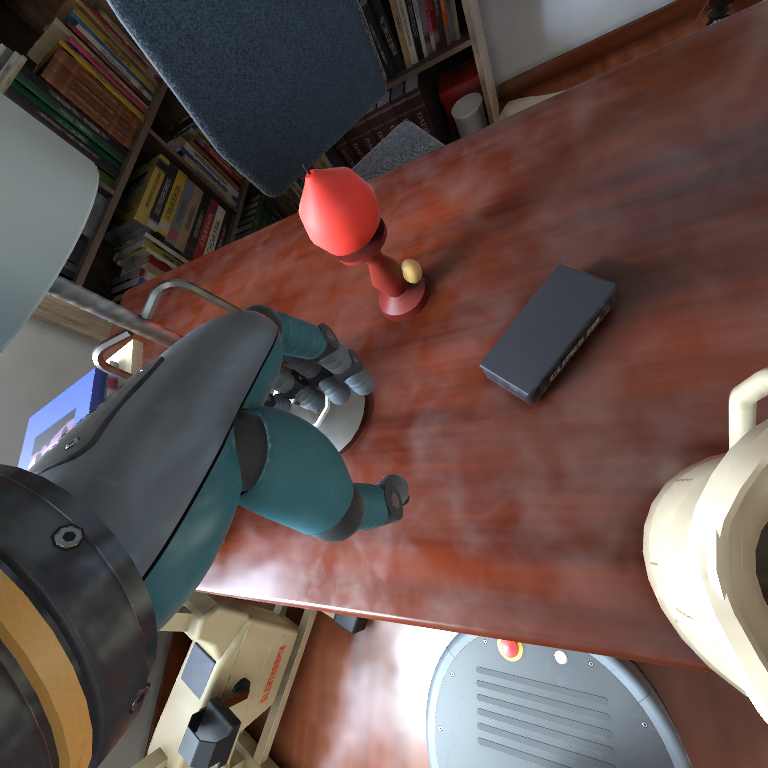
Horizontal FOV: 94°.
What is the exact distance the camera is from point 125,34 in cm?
111.5

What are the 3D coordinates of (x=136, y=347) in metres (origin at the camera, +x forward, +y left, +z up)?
(0.425, 0.293, 0.043)

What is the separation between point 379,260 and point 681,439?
276mm

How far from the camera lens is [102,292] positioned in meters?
1.206

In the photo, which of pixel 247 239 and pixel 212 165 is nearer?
pixel 247 239

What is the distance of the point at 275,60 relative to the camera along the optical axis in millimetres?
808

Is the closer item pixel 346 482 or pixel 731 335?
pixel 346 482

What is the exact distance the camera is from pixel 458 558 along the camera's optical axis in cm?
28.6

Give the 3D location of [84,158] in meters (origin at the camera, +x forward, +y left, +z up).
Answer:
(0.171, 0.142, 0.107)

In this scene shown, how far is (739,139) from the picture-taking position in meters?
0.296

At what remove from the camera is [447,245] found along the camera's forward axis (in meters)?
0.402

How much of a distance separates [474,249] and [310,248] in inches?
9.80

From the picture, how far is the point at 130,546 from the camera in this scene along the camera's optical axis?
0.205 feet

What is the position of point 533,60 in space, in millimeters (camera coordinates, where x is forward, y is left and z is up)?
(1411, -587, 1271)

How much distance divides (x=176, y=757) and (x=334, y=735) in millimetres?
405

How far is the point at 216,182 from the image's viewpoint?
135.1 cm

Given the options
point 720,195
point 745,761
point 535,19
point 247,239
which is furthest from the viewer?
point 535,19

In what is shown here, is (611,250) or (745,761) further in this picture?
(745,761)

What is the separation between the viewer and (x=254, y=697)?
0.947 metres

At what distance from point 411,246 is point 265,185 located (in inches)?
29.55

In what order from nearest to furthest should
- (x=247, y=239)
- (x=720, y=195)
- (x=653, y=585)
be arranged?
(x=653, y=585) → (x=720, y=195) → (x=247, y=239)

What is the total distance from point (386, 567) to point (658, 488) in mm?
214

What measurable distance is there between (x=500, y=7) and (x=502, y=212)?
4.872 feet
